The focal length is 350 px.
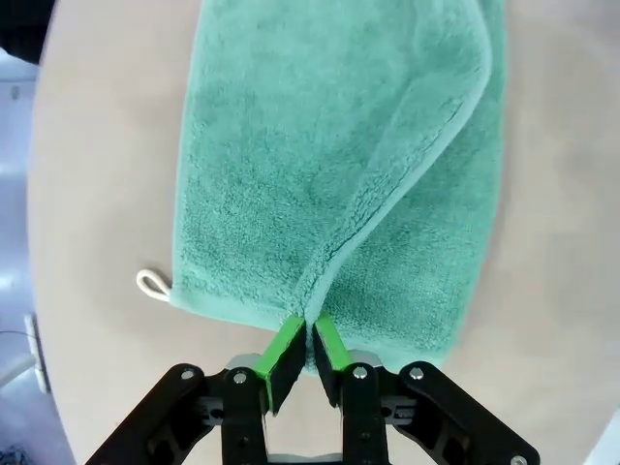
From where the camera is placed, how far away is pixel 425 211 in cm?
19.8

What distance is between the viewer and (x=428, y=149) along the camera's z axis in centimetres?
18.3

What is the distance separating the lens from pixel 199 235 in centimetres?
23.0

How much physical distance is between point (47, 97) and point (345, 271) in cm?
28.8

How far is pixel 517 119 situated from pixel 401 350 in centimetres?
17.0

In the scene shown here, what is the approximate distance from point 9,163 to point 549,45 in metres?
1.953

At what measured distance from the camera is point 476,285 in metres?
0.213

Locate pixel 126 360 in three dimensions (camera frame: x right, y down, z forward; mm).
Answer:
(-158, 105, 263)

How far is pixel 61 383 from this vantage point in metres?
0.286

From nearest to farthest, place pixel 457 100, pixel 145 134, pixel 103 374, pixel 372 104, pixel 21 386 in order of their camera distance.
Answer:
pixel 457 100, pixel 372 104, pixel 145 134, pixel 103 374, pixel 21 386

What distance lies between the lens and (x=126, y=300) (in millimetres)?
251

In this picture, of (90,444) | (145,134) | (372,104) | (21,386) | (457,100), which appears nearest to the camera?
(457,100)

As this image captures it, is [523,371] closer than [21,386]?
Yes

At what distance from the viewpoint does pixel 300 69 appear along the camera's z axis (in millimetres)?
202

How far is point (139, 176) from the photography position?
23.0 centimetres

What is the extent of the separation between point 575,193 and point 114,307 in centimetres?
36.2

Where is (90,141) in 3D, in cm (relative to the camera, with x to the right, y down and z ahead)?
(-17.0, -7.6, 23.0)

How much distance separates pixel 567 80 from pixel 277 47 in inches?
7.98

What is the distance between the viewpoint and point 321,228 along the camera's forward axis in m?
0.218

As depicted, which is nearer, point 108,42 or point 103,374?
point 108,42

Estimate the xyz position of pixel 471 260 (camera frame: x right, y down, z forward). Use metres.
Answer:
(0.103, 0.013, 0.207)

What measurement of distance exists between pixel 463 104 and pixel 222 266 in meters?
0.182

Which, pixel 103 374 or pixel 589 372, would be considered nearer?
pixel 589 372
